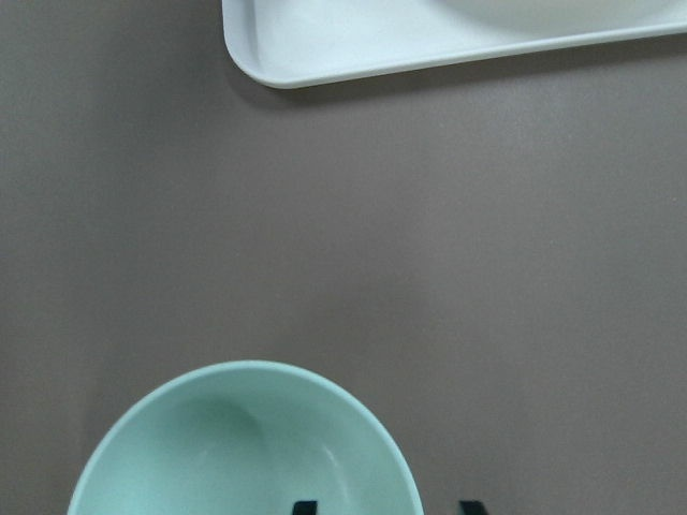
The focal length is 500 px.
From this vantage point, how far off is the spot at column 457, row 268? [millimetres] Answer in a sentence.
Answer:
In this image, the depth of the spot at column 457, row 268 is roughly 245 millimeters.
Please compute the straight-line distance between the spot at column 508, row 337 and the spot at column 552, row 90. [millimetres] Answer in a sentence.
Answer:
distance from the spot at column 508, row 337 to the spot at column 552, row 90 is roughly 129 millimeters
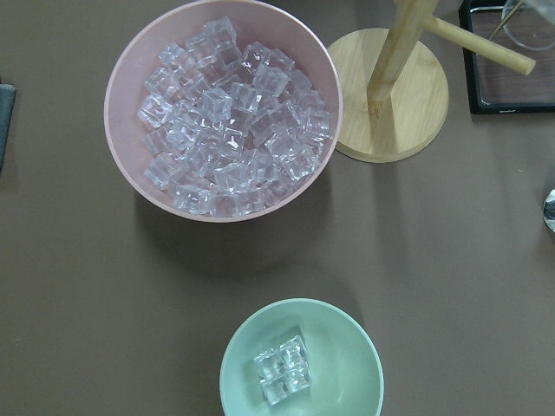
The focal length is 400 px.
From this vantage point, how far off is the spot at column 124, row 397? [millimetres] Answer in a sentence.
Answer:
In this image, the depth of the spot at column 124, row 397 is roughly 388 millimeters.
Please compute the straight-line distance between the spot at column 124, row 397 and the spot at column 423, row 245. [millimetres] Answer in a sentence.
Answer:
distance from the spot at column 124, row 397 to the spot at column 423, row 245 is roughly 331 millimeters
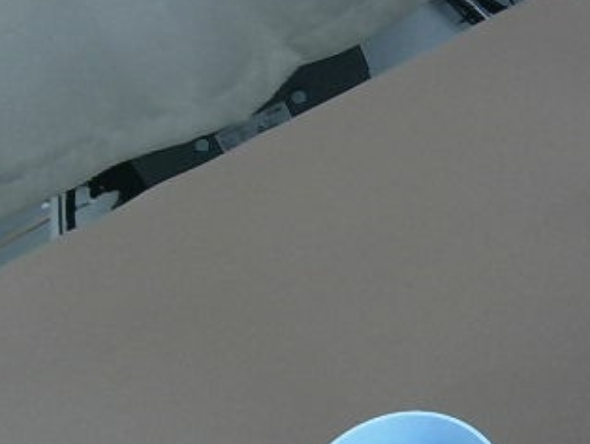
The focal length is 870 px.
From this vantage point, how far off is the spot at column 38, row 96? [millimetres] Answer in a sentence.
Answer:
In this image, the depth of the spot at column 38, row 96 is roughly 1182 millimeters.
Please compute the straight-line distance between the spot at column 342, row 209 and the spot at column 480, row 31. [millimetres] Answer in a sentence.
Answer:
distance from the spot at column 342, row 209 to the spot at column 480, row 31 is roughly 183 millimeters
